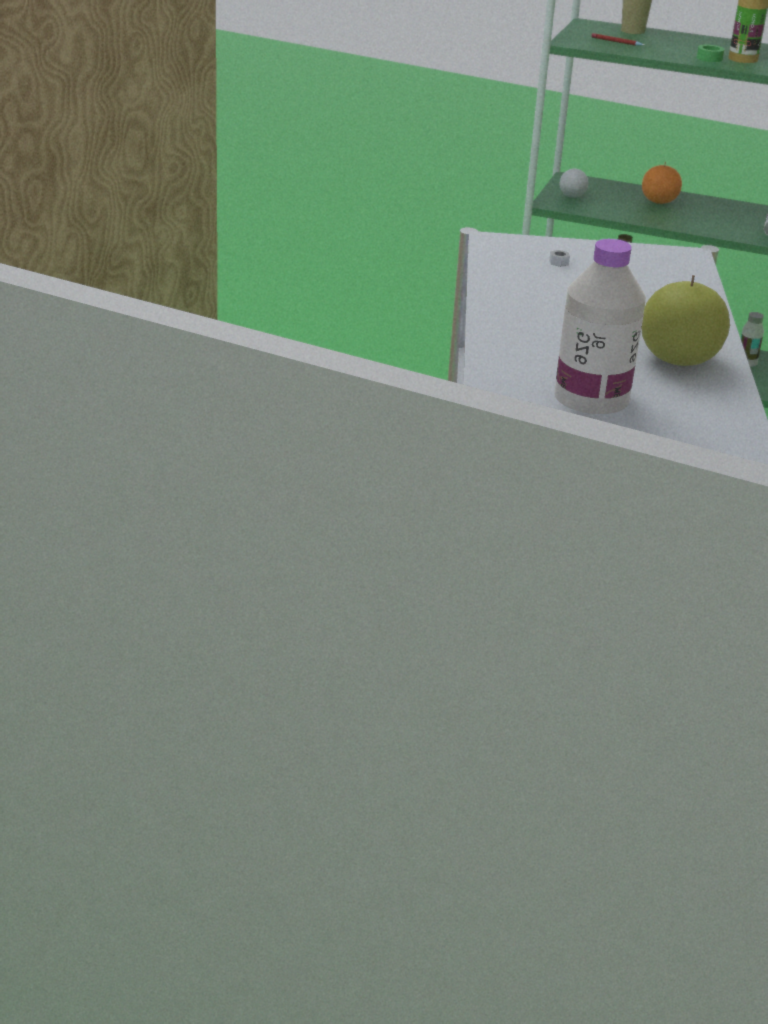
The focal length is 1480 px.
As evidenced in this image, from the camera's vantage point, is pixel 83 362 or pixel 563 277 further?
pixel 563 277

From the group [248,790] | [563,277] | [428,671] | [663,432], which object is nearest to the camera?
[428,671]

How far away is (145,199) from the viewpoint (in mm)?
1759

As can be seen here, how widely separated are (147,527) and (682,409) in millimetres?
594

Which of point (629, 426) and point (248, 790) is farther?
point (629, 426)

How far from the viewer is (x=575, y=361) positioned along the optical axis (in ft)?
4.108

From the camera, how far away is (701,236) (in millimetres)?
2810

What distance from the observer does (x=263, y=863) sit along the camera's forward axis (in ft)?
3.101

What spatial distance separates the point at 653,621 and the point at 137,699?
0.353m

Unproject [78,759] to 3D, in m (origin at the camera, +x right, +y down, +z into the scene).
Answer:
(-0.202, 0.164, 0.980)

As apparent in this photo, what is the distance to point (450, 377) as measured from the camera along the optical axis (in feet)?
5.598

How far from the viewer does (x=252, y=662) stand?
86.5 cm

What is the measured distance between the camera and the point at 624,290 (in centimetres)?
122.1

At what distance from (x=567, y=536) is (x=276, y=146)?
4593 millimetres

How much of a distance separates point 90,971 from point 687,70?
2089 mm

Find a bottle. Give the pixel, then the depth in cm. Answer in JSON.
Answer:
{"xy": [601, 333], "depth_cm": 122.9}

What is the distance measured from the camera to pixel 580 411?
1.271 m

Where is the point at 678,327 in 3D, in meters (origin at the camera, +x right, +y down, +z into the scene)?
(0.261, -0.163, 1.313)
